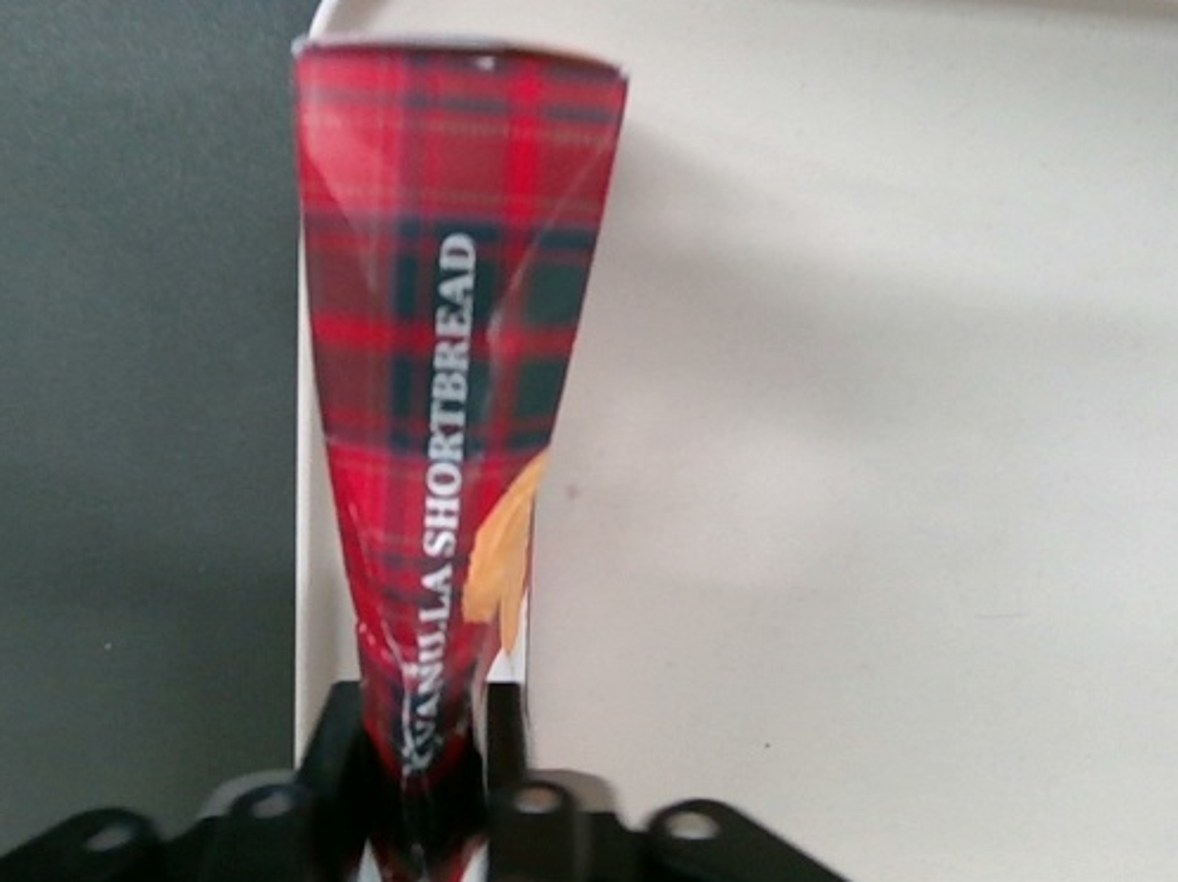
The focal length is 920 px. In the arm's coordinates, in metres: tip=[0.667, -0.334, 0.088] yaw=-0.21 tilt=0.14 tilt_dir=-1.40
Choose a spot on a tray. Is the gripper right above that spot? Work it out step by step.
Tray: pixel (890, 559)
Going straight down, the gripper lands at: (421, 724)
Offset right in the picture ≈ 0.126 m
Offset up in the picture ≈ -0.009 m (measured parallel to the ground, though from here the point appears above the landing spot)
Picture right, in the arm's axes = (cos(yaw), sin(yaw)) = (cos(-0.21), sin(-0.21)) = (0.978, -0.208)
Picture up, in the arm's axes = (-sin(yaw), cos(yaw)) = (0.208, 0.978)
Move = offset right × picture right + offset up × picture up = 0.126 × (0.978, -0.208) + (-0.009) × (0.208, 0.978) = (0.121, -0.035) m
Goal = tip + move = (0.667, -0.334) + (0.121, -0.035) = (0.788, -0.369) m
Distance to move = √(0.121² + (-0.035)²) = 0.126 m
Lined up (within 0.02 m)? 0.126 ≥ 0.02, so no
